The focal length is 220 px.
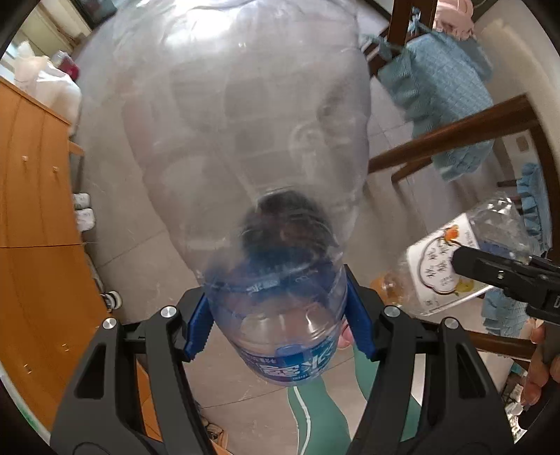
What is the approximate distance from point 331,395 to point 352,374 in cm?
13.6

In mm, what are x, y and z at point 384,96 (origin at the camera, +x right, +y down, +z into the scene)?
(438, -528, 737)

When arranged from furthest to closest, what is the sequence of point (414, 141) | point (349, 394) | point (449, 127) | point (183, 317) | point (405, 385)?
point (349, 394)
point (414, 141)
point (449, 127)
point (183, 317)
point (405, 385)

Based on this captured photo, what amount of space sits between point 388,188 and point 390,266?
28.3 cm

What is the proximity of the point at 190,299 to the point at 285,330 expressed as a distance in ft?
0.15

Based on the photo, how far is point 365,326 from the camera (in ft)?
0.24

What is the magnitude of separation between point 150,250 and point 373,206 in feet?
2.62

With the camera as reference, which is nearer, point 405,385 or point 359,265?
point 405,385

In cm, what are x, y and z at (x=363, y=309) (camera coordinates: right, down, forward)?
(3.4, 3.7, 8.0)

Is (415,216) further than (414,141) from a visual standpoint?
Yes

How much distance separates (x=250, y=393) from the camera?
0.64 m

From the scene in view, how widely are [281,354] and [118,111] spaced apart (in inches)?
42.60

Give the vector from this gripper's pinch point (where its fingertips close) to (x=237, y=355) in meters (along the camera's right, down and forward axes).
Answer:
(-0.160, 0.447, 0.517)

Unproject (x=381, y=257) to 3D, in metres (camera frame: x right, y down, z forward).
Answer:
(0.351, 0.132, 0.700)

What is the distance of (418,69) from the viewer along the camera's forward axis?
12.34 inches

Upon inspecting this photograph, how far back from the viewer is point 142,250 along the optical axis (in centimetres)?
64.5

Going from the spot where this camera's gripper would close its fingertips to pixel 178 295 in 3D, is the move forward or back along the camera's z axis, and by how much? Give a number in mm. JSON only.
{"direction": "forward", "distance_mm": 517}

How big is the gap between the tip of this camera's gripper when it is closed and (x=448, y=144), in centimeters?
42.4

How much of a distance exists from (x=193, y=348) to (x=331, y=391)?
36.16 inches

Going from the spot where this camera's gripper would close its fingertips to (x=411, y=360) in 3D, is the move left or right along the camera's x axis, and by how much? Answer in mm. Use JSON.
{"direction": "right", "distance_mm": 40}

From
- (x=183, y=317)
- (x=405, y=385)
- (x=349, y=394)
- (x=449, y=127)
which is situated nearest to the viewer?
(x=405, y=385)

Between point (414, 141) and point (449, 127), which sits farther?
point (414, 141)

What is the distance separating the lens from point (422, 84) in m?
0.32

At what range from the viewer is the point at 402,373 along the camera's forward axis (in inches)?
1.72

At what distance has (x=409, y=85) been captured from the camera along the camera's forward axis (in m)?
0.35

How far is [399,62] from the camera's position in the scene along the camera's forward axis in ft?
1.11

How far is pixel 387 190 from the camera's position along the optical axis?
2.342 ft
